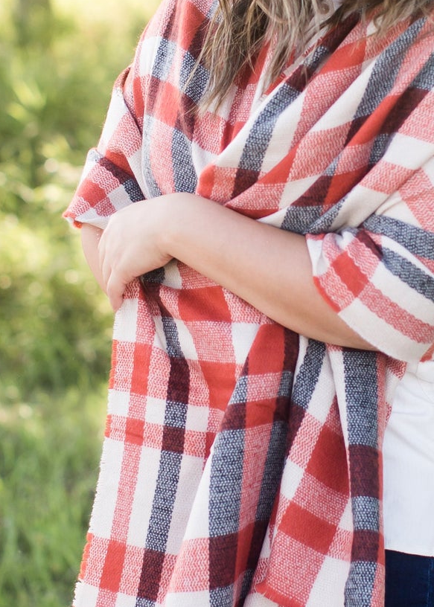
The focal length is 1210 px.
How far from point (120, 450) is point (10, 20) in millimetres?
6275

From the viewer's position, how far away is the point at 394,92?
1.47m

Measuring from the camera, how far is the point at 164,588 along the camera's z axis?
1.60 meters

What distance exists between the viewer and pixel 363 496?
1.45 m

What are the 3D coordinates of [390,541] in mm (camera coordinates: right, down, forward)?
(216, 297, 1503)

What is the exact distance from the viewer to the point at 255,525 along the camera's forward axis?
1.53 meters

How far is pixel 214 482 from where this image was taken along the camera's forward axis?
4.90 ft

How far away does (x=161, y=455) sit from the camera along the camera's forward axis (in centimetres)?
161

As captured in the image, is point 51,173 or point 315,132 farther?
point 51,173

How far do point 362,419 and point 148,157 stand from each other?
1.63 ft

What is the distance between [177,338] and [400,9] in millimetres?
518

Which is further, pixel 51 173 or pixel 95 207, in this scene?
pixel 51 173

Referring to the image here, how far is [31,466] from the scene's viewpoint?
12.6 feet

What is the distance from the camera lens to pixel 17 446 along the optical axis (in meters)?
4.07

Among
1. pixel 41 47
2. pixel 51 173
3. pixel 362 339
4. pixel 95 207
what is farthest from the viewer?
pixel 41 47

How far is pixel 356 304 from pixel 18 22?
6.43m

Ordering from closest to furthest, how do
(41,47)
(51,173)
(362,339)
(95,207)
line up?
(362,339) < (95,207) < (51,173) < (41,47)

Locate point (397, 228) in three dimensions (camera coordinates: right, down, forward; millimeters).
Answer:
(218, -90, 1452)

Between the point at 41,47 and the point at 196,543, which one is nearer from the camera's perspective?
the point at 196,543

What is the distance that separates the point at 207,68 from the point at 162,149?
126mm

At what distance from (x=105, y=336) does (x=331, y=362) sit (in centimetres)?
343

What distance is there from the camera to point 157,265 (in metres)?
1.62

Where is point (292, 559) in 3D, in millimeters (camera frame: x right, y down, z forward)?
(93, 315, 1486)
